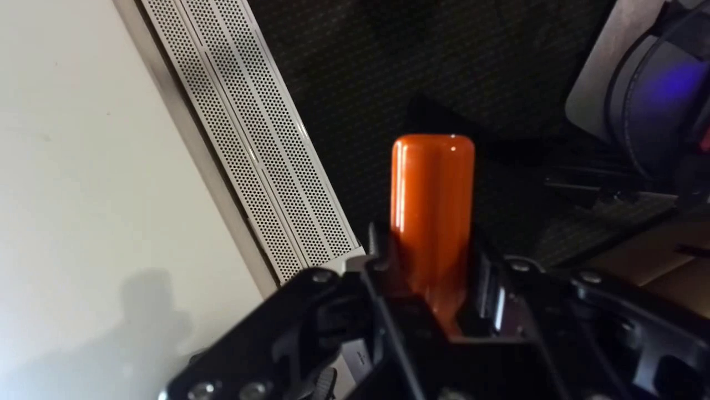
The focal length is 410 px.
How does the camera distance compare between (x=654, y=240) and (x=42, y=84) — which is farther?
(x=654, y=240)

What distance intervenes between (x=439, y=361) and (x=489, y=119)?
118.0cm

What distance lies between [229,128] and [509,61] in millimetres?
935

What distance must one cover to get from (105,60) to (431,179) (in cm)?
31.3

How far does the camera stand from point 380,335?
0.10m

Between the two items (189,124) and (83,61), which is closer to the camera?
(83,61)

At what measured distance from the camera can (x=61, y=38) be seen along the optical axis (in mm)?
323

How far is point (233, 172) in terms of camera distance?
19.99 inches

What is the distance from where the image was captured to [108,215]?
0.34m

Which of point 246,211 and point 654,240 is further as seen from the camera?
point 654,240

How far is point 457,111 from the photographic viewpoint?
1160mm

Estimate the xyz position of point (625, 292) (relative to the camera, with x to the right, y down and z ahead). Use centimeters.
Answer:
(7.5, 2.5, 11.3)

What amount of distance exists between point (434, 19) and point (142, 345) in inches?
42.48

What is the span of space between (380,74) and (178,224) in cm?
89.7

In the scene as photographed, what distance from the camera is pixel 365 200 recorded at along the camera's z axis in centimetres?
116.3

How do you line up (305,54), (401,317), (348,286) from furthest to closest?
(305,54)
(348,286)
(401,317)

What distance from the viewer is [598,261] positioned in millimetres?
1202

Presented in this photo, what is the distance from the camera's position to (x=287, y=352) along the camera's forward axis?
0.314 ft

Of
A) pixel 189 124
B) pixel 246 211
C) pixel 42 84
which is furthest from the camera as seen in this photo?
pixel 246 211

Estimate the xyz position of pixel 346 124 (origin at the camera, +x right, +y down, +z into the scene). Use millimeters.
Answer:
(-25, -216, 1137)

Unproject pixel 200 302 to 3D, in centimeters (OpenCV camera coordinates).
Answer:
(-13.6, 8.8, 35.8)

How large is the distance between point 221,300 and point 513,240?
1025 millimetres

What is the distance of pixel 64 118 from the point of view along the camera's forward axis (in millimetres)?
329
